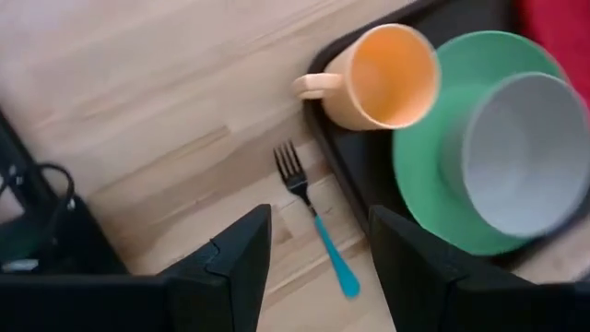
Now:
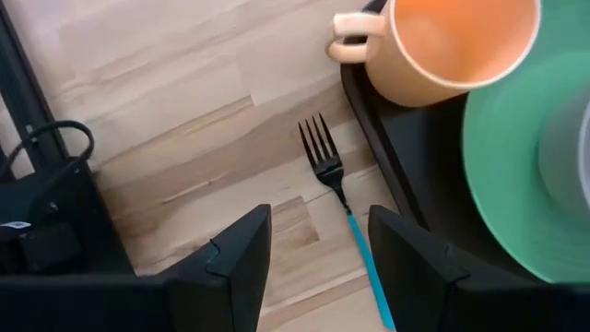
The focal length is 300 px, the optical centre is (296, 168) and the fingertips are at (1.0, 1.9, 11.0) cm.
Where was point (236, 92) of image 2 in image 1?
[213, 122]
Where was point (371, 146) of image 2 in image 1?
[328, 161]
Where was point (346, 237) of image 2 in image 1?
[313, 233]
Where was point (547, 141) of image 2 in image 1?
[445, 150]
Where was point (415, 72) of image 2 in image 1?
[361, 115]
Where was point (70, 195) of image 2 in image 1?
[68, 229]
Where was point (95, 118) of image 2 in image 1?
[77, 154]
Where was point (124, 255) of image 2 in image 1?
[125, 271]
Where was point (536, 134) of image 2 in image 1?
[438, 142]
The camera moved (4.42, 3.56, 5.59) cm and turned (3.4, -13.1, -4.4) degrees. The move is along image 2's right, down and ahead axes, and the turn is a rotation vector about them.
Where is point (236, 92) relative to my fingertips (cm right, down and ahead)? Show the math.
Match in image 1: (213, 122)
Lens distortion: small
Corrected for the turn = (213, 122) rotated by (-3.4, 13.1, 4.4) degrees = (287, 138)
Disparity in x = 287 - 236 = 51 px
Pixels from centre = 287 - 296 = -9 px
Depth = (focal length × move right - pixels from centre × move ahead) / disparity = (300 × 4.42 - (-9) × 5.59) / 51 = (1326 - (-50.31)) / 51 = 1376.31 / 51 = 27.0 cm
Right of the camera = (x - centre x) × depth / focal length = (236 - 296) × 27.0 / 300 = -5.4 cm
Down from the camera = (y - centre y) × depth / focal length = (92 - 168) × 27.0 / 300 = -6.8 cm
Offset = (right, down, depth) - fingertips = (-5.4, -6.8, 27.0) - (1.0, 1.9, 11.0) = (-6.4, -8.7, 16.0) cm
Between the fingers? no
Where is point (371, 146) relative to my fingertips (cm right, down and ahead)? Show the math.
Match in image 1: (328, 161)
Lens distortion: small
Corrected for the turn = (328, 161) rotated by (-3.4, 13.1, 4.4) degrees = (400, 184)
Disparity in y = 184 - 146 = 38 px
Pixels from centre = 184 - 168 = 16 px
Depth = (focal length × move down - pixels from centre × move ahead) / disparity = (300 × 3.56 - 16 × 5.59) / 38 = (1068 - 89.44) / 38 = 978.56 / 38 = 25.8 cm
Right of the camera = (x - centre x) × depth / focal length = (371 - 296) × 25.8 / 300 = 6.5 cm
Down from the camera = (y - centre y) × depth / focal length = (146 - 168) × 25.8 / 300 = -1.9 cm
Offset = (right, down, depth) - fingertips = (6.5, -1.9, 25.8) - (1.0, 1.9, 11.0) = (5.5, -3.8, 14.8) cm
Between the fingers? no
